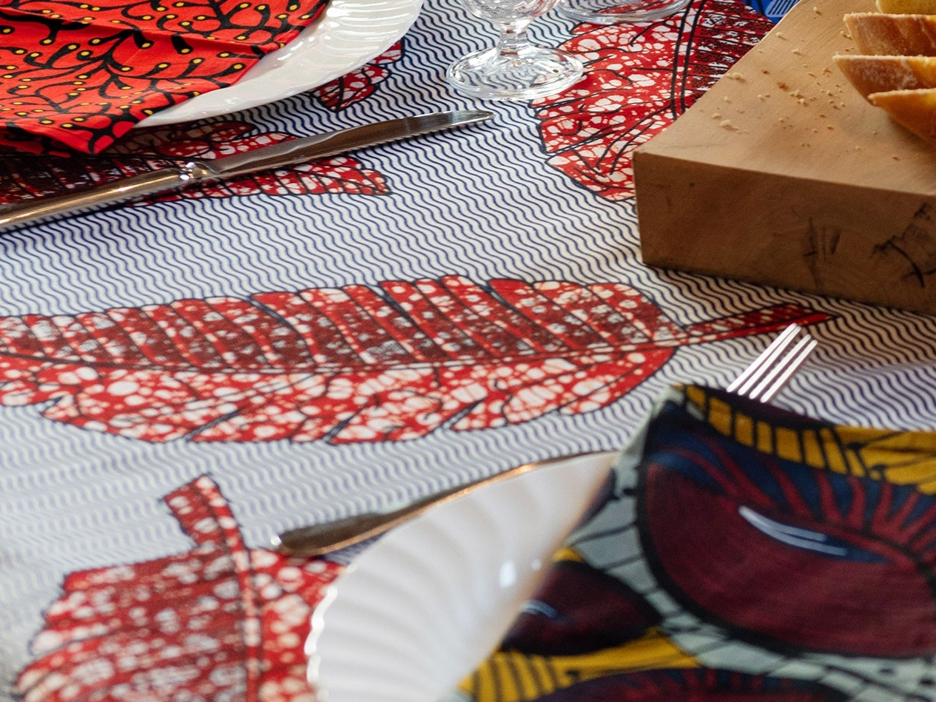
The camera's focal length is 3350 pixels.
Prompt: How much is the distance from the blue and yellow wax print napkin at (720, 649) to the silver fork at (382, 520)?
Response: around 15.4 cm

Prompt: I'm curious how long the silver fork at (382, 520) is.
Response: around 20.5 cm

